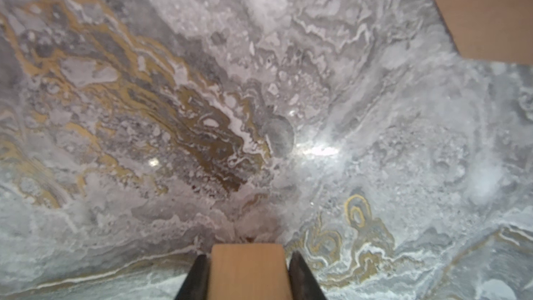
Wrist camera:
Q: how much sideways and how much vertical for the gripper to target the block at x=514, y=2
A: Move 6.5 cm right and 8.7 cm up to align with the block at x=514, y=2.
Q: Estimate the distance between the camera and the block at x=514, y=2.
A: 6.0 cm from the camera.
